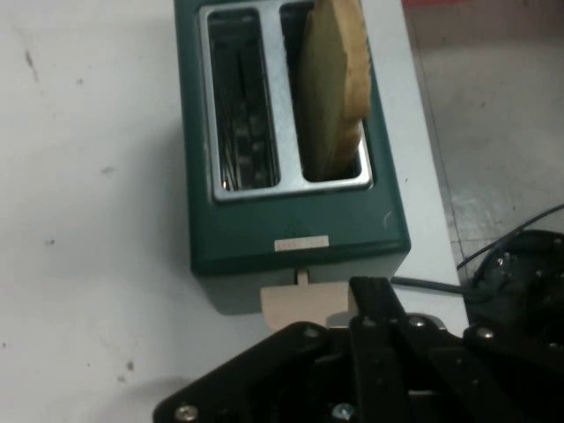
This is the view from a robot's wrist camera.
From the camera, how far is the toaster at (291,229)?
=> 30.0 centimeters, roughly.
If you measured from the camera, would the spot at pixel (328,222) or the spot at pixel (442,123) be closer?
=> The spot at pixel (328,222) is closer.
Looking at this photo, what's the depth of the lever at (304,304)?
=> Its depth is about 30.0 centimeters.
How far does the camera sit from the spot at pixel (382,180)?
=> Maybe 31.1 centimeters.
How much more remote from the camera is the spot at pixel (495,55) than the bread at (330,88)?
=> Looks like 90.2 centimeters.
